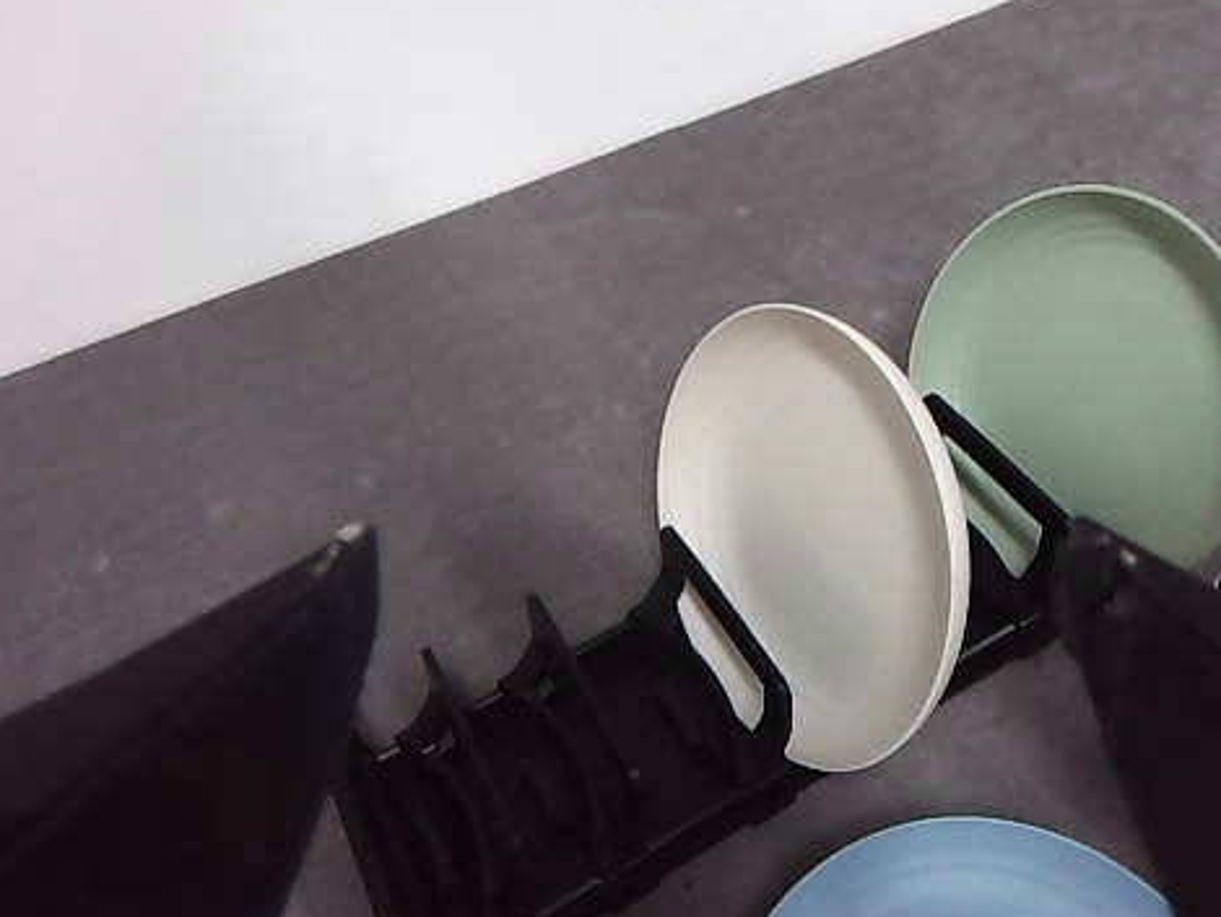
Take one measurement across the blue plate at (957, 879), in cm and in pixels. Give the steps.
True span ≈ 13.6 cm
Edge pixels: (801, 881), (1141, 881)
Span in pixels = 1141 - 801 = 340 px
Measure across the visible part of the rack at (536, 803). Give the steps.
True span ≈ 17.6 cm
Edge pixels: (359, 862), (764, 654)
Span in pixels = sqrt((764 - 359)^2 + (862 - 654)^2) = 455 px
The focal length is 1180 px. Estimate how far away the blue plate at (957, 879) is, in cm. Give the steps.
Depth = focal length * true span / span in pixels = 1180 * 13.6 / 340 = 47.2 cm
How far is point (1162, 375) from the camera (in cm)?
56.0
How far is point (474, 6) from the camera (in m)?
0.81
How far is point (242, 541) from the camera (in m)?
0.67
